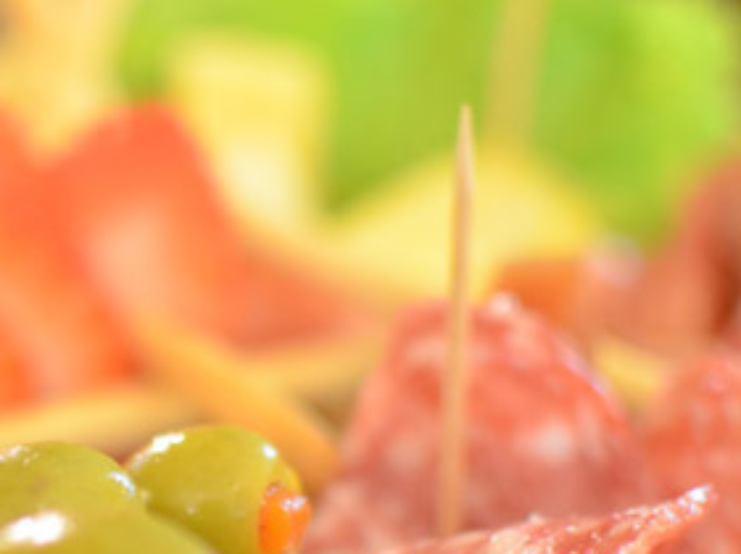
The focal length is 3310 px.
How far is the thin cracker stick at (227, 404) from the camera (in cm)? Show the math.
Opposite edges: (138, 324), (334, 468)
Physical span ≈ 3.2 cm
Span in pixels = √((334 - 138)² + (468 - 324)²) = 243 px
Depth = focal length · physical span / span in pixels = 3310 · 3.2 / 243 = 43.6 cm
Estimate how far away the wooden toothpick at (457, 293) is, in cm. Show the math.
Opposite edges: (465, 104), (446, 535)
Physical span ≈ 4.6 cm
Span in pixels = √((465 - 446)² + (535 - 104)²) = 431 px
Depth = focal length · physical span / span in pixels = 3310 · 4.6 / 431 = 35.3 cm
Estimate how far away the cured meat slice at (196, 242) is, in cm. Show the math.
Opposite edges: (104, 119), (309, 340)
Physical span ≈ 4.3 cm
Span in pixels = √((309 - 104)² + (340 - 119)²) = 301 px
Depth = focal length · physical span / span in pixels = 3310 · 4.3 / 301 = 47.3 cm
